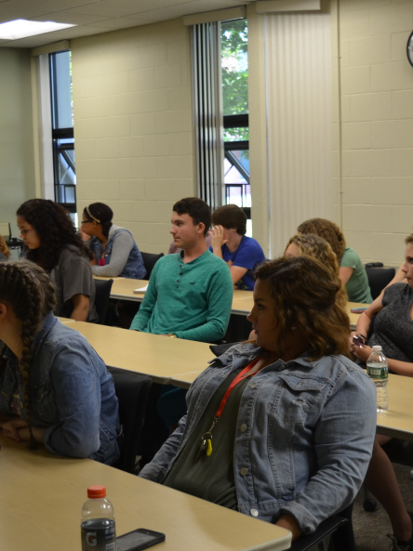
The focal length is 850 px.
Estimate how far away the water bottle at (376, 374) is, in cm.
264.6
